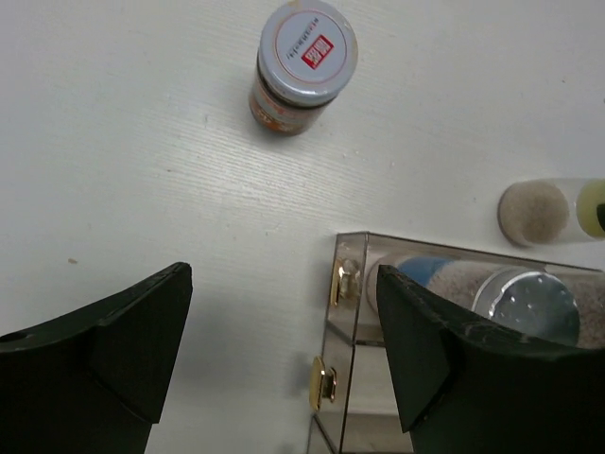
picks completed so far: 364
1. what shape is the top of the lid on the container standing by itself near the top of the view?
round, flat disc
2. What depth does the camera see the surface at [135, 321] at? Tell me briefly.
Around 9.9cm.
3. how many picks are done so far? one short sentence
364 picks are done so far.
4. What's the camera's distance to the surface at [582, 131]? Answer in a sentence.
It's roughly 37.7cm from the lens.
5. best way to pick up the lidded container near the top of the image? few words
grip around its sides, keep upright
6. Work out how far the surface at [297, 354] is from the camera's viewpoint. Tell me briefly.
Looks like 31.9cm.
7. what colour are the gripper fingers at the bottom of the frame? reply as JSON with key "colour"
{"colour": "black"}
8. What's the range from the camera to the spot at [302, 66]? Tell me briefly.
22.4cm, roughly.
